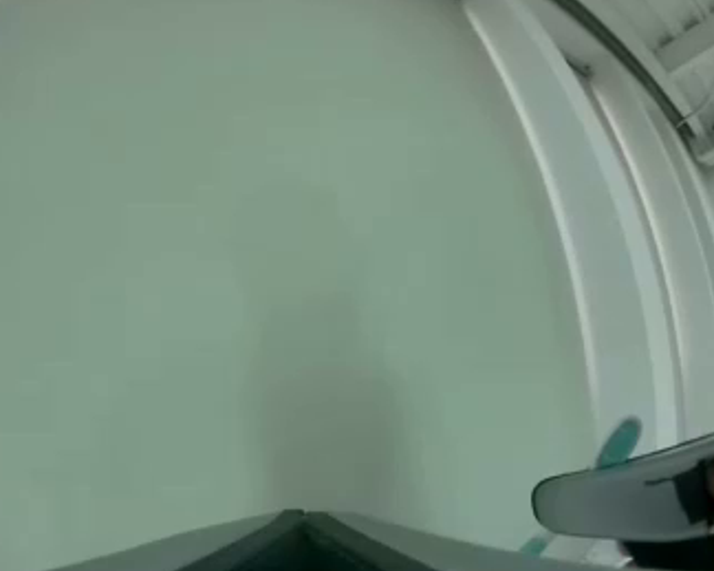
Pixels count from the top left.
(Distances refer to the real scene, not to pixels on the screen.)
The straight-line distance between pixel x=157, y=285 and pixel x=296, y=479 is 33 cm.
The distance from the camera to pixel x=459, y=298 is 64 cm.
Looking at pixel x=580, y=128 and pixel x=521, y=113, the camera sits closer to pixel x=580, y=128.
